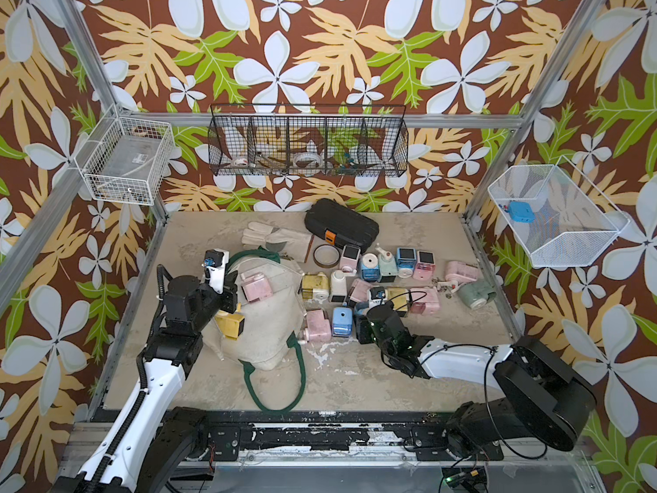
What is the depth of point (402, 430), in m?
0.777
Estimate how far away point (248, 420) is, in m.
0.805
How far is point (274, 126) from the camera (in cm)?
95.0
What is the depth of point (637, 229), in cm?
63.4
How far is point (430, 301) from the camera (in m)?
0.941
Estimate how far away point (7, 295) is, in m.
0.560
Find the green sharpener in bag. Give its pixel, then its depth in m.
(476, 293), 0.961 m
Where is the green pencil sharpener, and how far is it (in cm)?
(388, 274), 99.7 cm
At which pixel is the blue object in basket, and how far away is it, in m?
(518, 211), 0.876 m
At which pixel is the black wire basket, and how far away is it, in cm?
(299, 140), 100.0 cm
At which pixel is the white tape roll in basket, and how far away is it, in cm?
(304, 159), 100.4 cm
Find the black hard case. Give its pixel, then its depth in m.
(339, 224), 1.129 m
